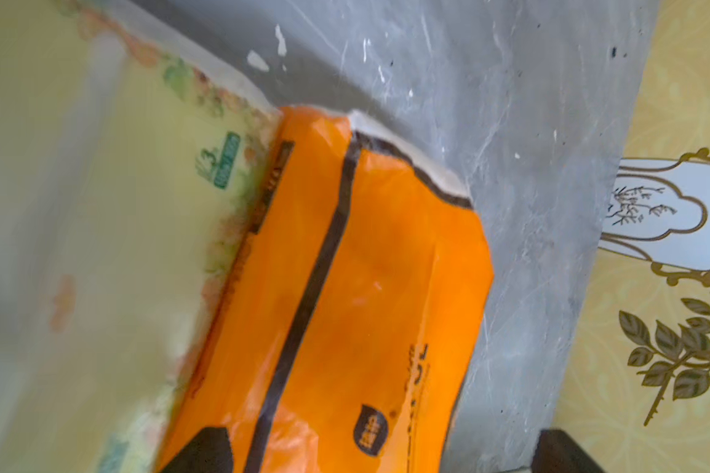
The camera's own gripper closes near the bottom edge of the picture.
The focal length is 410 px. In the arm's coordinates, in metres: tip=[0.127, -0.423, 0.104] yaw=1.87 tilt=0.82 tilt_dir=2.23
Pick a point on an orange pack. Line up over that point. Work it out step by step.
Orange pack: pixel (343, 277)
Spot straight below the gripper: (309, 402)
Gap right in the picture ≈ 0.013 m
Gap up in the picture ≈ 0.029 m
Picture right, in the arm's axes = (cos(yaw), sin(yaw)) = (cos(1.87), sin(1.87)) = (-0.295, 0.956)
Picture up, in the arm's axes = (-sin(yaw), cos(yaw)) = (-0.956, -0.295)
Move = gap right * picture right + gap up * picture up = 0.013 * (-0.295, 0.956) + 0.029 * (-0.956, -0.295) = (-0.032, 0.004) m
New position = tip + move = (0.127, -0.423) + (-0.032, 0.004) = (0.095, -0.419) m
Length of the move = sqrt((-0.032)^2 + 0.004^2) = 0.032 m
Already lined up (within 0.02 m)? 0.032 >= 0.02, so no
